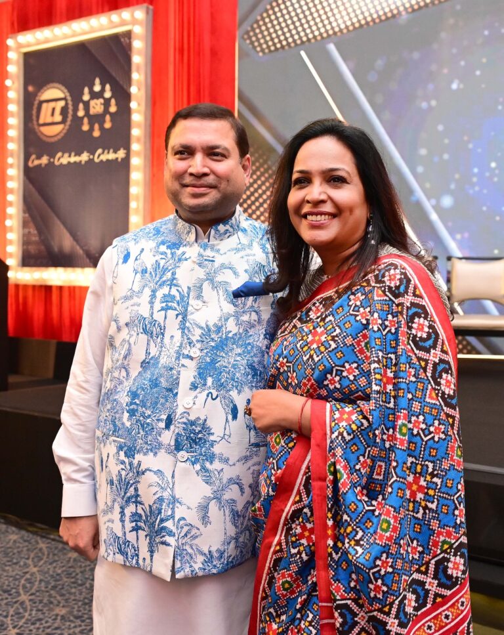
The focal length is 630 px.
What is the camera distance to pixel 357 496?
98 cm

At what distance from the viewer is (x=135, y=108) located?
420 centimetres

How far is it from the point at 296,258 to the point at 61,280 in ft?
11.9

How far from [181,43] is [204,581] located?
3.65 meters

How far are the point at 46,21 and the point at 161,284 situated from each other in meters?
4.16

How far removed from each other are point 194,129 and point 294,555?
0.89 m

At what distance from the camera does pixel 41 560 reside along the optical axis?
2660 mm

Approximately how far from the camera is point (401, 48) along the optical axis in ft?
13.7

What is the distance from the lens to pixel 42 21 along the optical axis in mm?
4699

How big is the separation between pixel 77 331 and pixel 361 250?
3.80 metres

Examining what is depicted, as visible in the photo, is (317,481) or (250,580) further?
(250,580)

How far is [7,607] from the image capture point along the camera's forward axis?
2.26 m

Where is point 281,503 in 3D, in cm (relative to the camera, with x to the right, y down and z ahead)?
(5, 32, 108)

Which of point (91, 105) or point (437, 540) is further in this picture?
point (91, 105)

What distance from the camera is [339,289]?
3.63 ft

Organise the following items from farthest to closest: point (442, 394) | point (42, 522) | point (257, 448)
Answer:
point (42, 522), point (257, 448), point (442, 394)

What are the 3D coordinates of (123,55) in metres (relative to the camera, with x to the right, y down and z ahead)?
(-0.87, -1.78, 4.25)

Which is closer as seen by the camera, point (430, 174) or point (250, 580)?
point (250, 580)

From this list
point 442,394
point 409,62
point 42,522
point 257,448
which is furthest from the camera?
point 409,62

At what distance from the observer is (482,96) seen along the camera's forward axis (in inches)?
159

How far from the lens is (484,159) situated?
4.07m

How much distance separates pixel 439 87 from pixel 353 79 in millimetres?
581

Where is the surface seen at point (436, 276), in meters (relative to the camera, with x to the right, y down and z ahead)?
(0.32, -0.07, 1.09)
